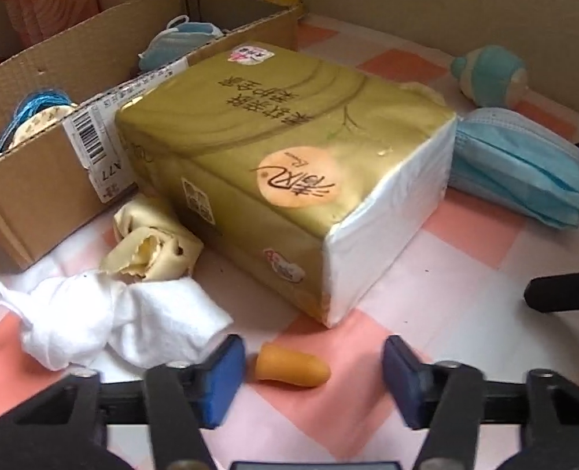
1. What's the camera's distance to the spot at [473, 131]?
8.1 in
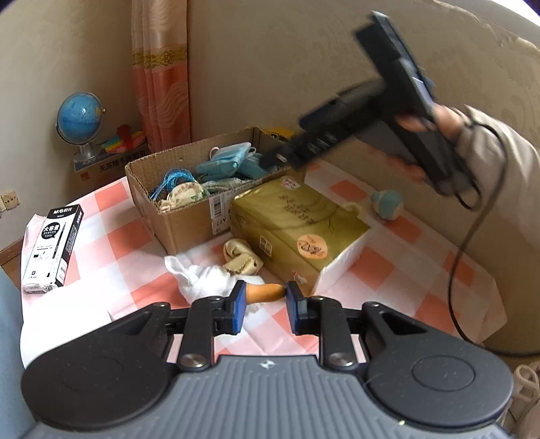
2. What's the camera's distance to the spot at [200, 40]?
23.8 in
